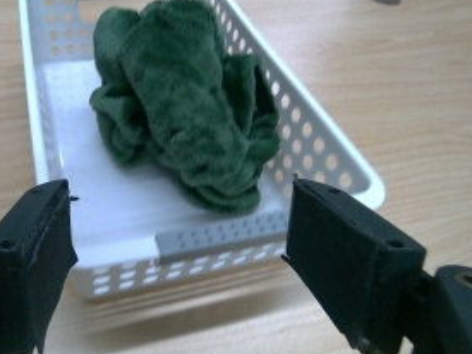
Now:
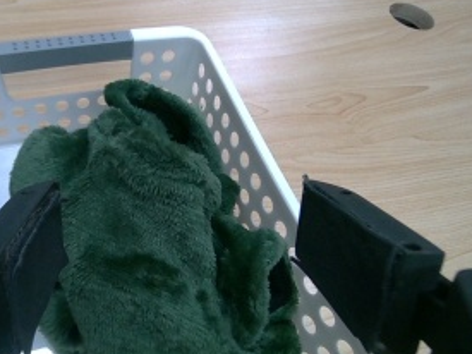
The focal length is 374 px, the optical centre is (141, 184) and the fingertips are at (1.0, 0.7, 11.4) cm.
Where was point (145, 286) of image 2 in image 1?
[180, 73]
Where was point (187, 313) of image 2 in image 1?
[205, 92]
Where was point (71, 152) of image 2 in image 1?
[130, 16]
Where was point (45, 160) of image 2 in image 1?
[112, 24]
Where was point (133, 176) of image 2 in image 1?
[171, 16]
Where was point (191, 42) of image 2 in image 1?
out of view
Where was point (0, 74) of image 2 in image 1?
[76, 0]
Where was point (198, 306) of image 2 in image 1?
[211, 94]
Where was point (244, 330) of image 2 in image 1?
[241, 111]
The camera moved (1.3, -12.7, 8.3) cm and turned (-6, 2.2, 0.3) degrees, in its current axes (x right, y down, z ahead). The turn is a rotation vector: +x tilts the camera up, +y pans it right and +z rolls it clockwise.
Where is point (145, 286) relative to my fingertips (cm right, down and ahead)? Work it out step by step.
Same point in image 1: (180, 73)
Lens distortion: small
Corrected for the turn = (180, 73) rotated by (6, -2.2, -0.3) degrees = (166, 29)
Disparity in y = 29 − 286 = -257 px
Pixels from centre = 29 − 184 = -155 px
Depth = (focal length × move down − pixels from centre × move ahead) / disparity = (374 × (-12.7) − (-155) × 8.3) / (-257) = (-4749.8 − (-1286.5)) / (-257) = -3463.3 / (-257) = 13.5 cm
Right of the camera = (x − centre x) × depth / focal length = (145 − 141) × 13.5 / 374 = 0.1 cm
Down from the camera = (y − centre y) × depth / focal length = (286 − 184) × 13.5 / 374 = 3.7 cm
From the fingertips = (right, down, depth) − fingertips = (0.1, 3.7, 13.5) − (1.0, 0.7, 11.4) = (-0.9, 3.0, 2.1) cm
Is that point where the fingertips would close? no
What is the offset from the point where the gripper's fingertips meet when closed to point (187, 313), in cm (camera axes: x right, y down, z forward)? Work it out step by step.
Same point in image 1: (205, 92)
Lens distortion: small
Corrected for the turn = (205, 92) rotated by (6, -2.2, -0.3) degrees = (192, 50)
Disparity in y = 50 − 313 = -263 px
Pixels from centre = 50 − 184 = -134 px
Depth = (focal length × move down − pixels from centre × move ahead) / disparity = (374 × (-12.7) − (-134) × 8.3) / (-263) = (-4749.8 − (-1112.2)) / (-263) = -3637.6 / (-263) = 13.8 cm
Right of the camera = (x − centre x) × depth / focal length = (187 − 141) × 13.8 / 374 = 1.7 cm
Down from the camera = (y − centre y) × depth / focal length = (313 − 184) × 13.8 / 374 = 4.8 cm
From the fingertips = (right, down, depth) − fingertips = (1.7, 4.8, 13.8) − (1.0, 0.7, 11.4) = (0.7, 4.1, 2.4) cm
Is that point where the fingertips would close? no
